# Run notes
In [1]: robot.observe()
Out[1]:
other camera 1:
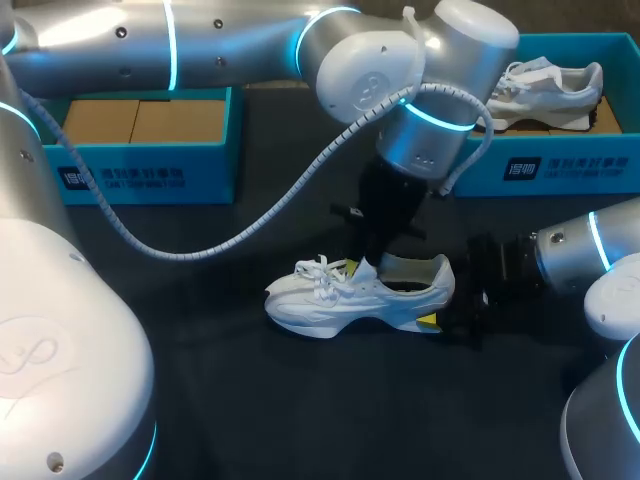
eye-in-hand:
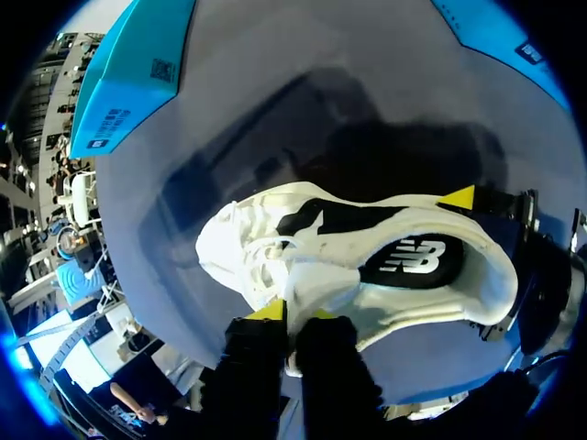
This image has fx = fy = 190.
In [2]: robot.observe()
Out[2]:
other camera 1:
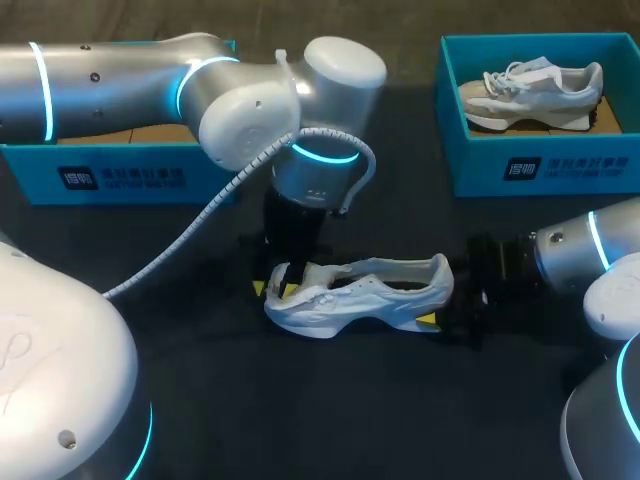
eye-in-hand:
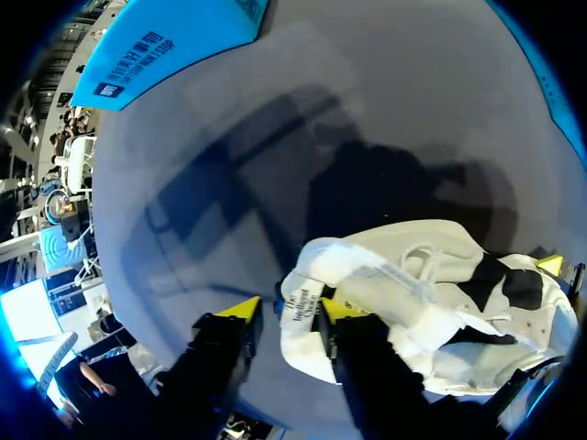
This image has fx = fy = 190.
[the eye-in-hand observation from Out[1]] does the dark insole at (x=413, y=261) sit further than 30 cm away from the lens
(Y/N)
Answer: N
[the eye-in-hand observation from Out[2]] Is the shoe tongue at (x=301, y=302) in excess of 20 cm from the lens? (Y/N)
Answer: N
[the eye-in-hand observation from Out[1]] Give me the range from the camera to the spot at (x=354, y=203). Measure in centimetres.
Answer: Close to 17.6 cm.
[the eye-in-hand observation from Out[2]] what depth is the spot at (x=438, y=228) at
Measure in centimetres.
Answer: Around 11.1 cm.
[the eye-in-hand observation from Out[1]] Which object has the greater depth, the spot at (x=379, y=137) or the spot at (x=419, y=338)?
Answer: The spot at (x=419, y=338) is deeper.
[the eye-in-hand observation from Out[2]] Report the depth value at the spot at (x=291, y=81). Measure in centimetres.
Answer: The camera is 13.6 cm from the spot at (x=291, y=81).
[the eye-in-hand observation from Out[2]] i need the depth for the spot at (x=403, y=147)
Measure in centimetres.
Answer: 11.9 cm, roughly.
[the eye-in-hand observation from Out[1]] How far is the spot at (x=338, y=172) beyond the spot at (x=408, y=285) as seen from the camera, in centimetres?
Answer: The spot at (x=338, y=172) is farther by 4.4 cm.
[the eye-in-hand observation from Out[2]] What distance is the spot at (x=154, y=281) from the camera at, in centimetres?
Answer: 24.9 cm from the camera.
